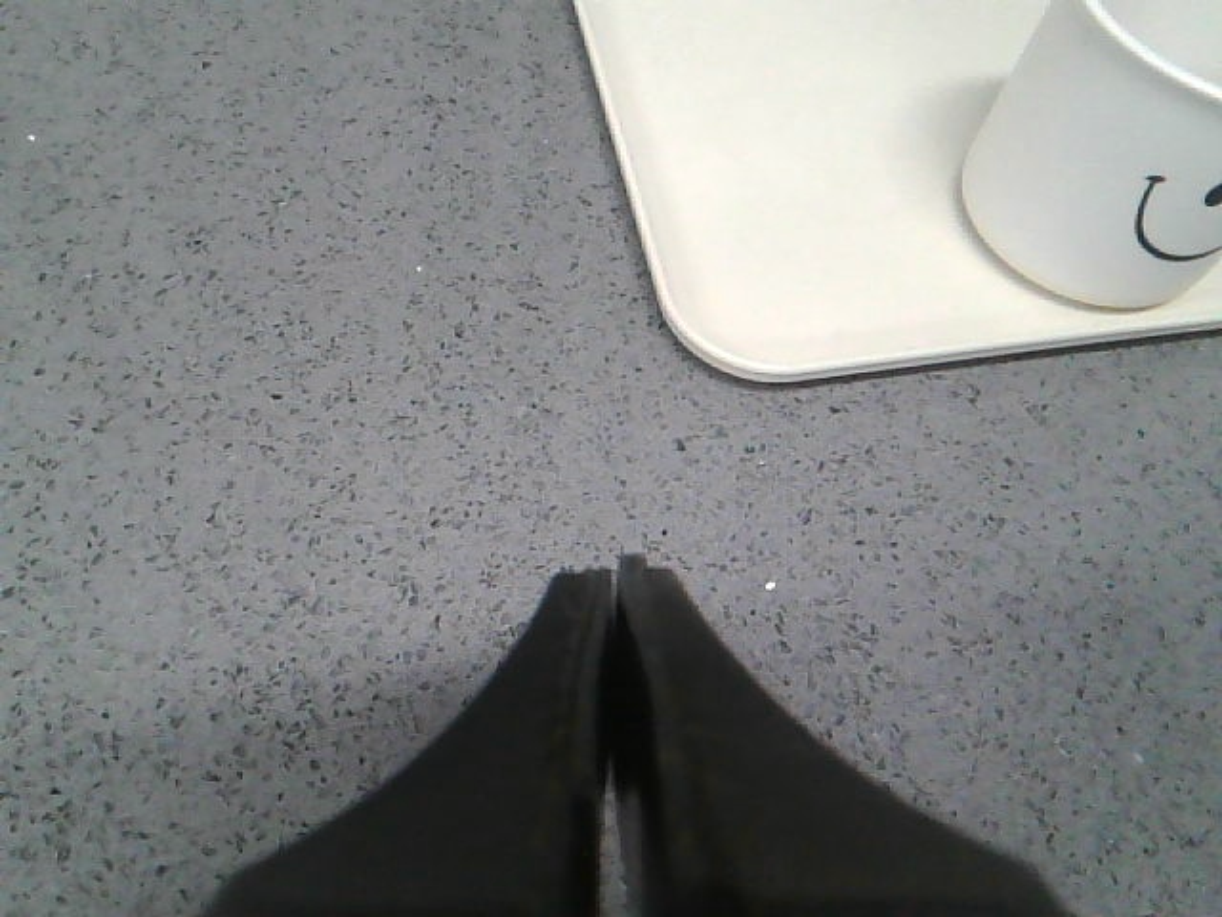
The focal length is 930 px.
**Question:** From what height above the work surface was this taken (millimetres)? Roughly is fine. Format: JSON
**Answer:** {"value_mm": 233}

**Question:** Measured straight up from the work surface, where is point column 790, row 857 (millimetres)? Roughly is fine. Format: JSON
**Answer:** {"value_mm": 168}

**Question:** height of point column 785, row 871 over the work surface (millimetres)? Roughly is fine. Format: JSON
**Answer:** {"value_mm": 170}

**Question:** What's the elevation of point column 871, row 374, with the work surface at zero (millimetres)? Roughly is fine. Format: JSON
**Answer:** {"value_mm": 0}

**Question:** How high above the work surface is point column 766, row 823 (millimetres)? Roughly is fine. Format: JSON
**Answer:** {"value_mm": 165}

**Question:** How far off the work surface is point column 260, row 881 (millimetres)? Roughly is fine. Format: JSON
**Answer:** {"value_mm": 168}

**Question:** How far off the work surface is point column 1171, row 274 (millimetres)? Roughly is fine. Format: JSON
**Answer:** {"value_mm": 24}

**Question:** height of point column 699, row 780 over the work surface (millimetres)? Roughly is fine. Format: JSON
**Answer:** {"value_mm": 159}

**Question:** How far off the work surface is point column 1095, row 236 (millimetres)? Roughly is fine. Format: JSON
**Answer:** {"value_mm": 33}

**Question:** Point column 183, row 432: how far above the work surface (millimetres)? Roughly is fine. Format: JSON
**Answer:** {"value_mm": 0}

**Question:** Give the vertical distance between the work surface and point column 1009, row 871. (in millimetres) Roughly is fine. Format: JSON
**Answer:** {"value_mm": 170}

